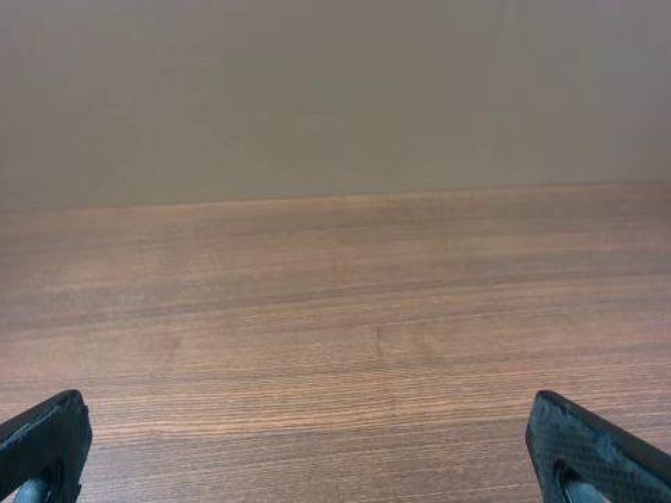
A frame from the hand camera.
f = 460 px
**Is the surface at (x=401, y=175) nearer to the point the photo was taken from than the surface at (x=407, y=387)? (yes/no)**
No.

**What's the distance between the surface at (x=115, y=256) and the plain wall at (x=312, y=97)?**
29.3 centimetres.

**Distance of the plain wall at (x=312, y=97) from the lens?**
54.7 centimetres.

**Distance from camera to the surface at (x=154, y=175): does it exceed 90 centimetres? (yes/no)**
No.

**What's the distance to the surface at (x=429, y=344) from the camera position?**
36.4 centimetres.

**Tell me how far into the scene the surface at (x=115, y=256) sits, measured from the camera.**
48.1 centimetres.

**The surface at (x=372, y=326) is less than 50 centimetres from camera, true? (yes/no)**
Yes.

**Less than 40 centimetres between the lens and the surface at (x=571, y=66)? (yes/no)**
No.

